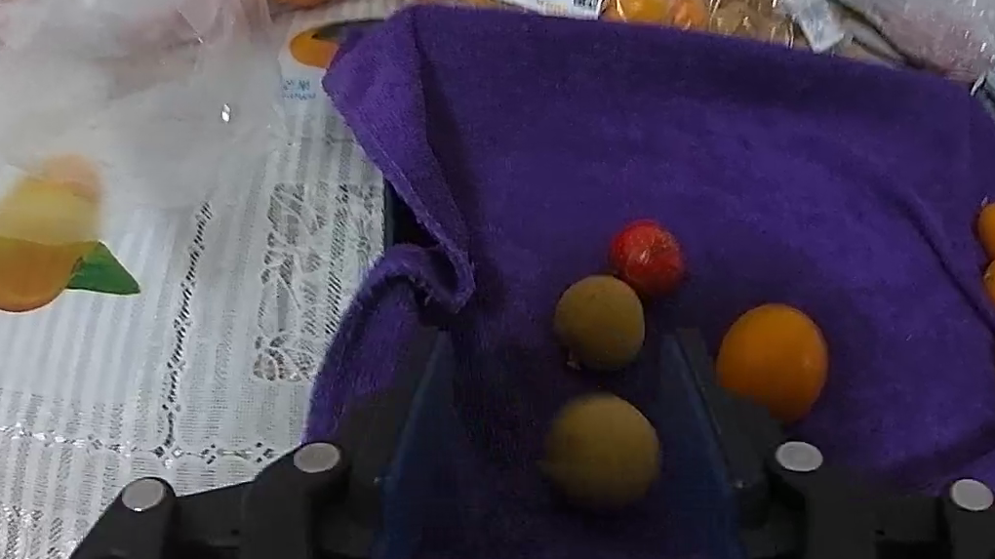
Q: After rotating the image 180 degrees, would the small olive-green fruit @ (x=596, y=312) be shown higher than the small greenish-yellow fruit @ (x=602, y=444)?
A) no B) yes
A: A)
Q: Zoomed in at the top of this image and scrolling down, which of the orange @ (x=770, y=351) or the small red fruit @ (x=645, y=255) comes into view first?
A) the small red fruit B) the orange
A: A)
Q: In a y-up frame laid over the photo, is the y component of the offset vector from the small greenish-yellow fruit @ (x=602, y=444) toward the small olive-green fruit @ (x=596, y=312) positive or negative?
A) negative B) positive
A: B)
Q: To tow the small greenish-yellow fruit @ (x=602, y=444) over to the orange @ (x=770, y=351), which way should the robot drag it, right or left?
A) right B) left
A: A)
